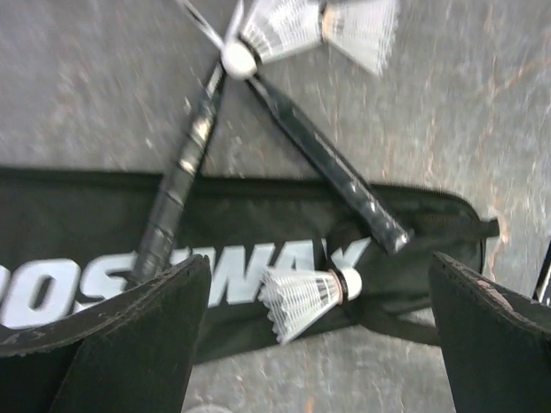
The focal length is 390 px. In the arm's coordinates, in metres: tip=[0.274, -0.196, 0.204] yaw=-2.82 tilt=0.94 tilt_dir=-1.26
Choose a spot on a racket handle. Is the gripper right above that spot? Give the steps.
Racket handle: at (326, 159)
Where the gripper would land: (316, 248)
Offset right in the image ~ 0.008 m
Offset up in the image ~ 0.072 m
Image right, in the arm's axes = (cos(yaw), sin(yaw)) = (cos(-2.82), sin(-2.82)) = (-0.949, -0.316)
Image up, in the arm's axes = (-sin(yaw), cos(yaw)) = (0.316, -0.949)
Move = offset right * image right + offset up * image up = 0.008 * (-0.949, -0.316) + 0.072 * (0.316, -0.949) = (0.015, -0.071) m
Target = tip + move = (0.274, -0.196) + (0.015, -0.071) = (0.289, -0.267) m
Distance to move = sqrt(0.015**2 + (-0.071)**2) = 0.073 m
Lined up (within 0.02 m)? 0.073 >= 0.02, so no
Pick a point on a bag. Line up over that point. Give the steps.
Bag: at (41, 228)
Where the gripper would land: (316, 248)
Offset right in the image ~ -0.220 m
Offset up in the image ~ 0.017 m
Image right, in the arm's axes = (cos(yaw), sin(yaw)) = (cos(-2.82), sin(-2.82)) = (-0.949, -0.316)
Image up, in the arm's axes = (-sin(yaw), cos(yaw)) = (0.316, -0.949)
Move = offset right * image right + offset up * image up = -0.220 * (-0.949, -0.316) + 0.017 * (0.316, -0.949) = (0.214, 0.053) m
Target = tip + move = (0.274, -0.196) + (0.214, 0.053) = (0.488, -0.143) m
Distance to move = sqrt(0.214**2 + 0.053**2) = 0.220 m
Lined up already (within 0.02 m)? 0.220 >= 0.02, so no
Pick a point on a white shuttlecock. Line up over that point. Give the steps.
White shuttlecock: at (359, 22)
Where the gripper would land: (316, 248)
Offset right in the image ~ 0.037 m
Offset up in the image ~ 0.186 m
Image right, in the arm's axes = (cos(yaw), sin(yaw)) = (cos(-2.82), sin(-2.82)) = (-0.949, -0.316)
Image up, in the arm's axes = (-sin(yaw), cos(yaw)) = (0.316, -0.949)
Move = offset right * image right + offset up * image up = 0.037 * (-0.949, -0.316) + 0.186 * (0.316, -0.949) = (0.024, -0.188) m
Target = tip + move = (0.274, -0.196) + (0.024, -0.188) = (0.298, -0.384) m
Distance to move = sqrt(0.024**2 + (-0.188)**2) = 0.190 m
Lined up already (within 0.02 m)? 0.190 >= 0.02, so no
